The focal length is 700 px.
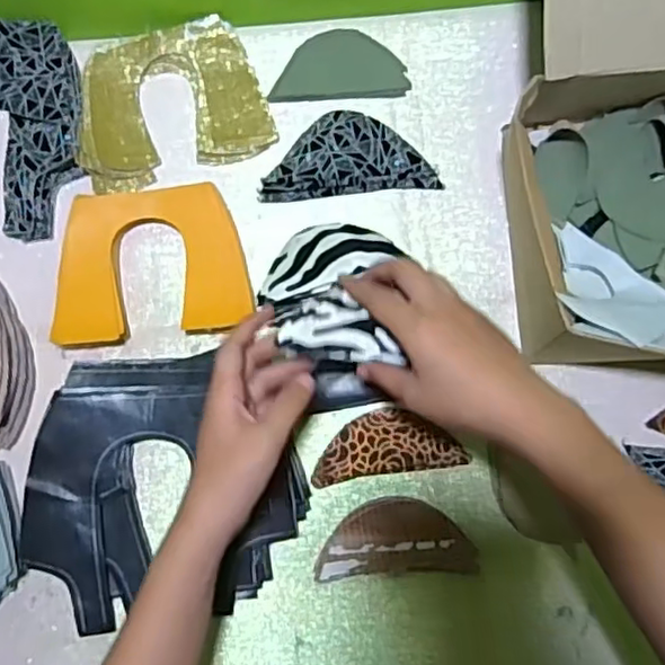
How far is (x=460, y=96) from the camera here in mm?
614

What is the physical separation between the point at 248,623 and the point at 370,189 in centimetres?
35.6

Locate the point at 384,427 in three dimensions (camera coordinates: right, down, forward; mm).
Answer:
(37, 72, 543)

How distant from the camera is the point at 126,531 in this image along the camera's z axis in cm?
52.5

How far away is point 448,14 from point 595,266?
270 mm

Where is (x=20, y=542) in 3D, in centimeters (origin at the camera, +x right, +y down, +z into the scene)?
(-23.3, 15.5, 51.4)

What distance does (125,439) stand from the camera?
20.81 inches

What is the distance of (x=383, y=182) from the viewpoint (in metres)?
0.592

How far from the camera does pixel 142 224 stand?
58.5 cm

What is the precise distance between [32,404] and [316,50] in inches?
15.21

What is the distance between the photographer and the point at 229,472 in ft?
1.354

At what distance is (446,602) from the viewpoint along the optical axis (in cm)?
52.2

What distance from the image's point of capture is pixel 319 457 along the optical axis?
0.552m

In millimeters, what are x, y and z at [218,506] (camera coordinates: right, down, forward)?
(-69, 101, 408)

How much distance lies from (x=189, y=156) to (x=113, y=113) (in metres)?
0.080

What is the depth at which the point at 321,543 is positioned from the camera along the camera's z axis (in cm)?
53.7
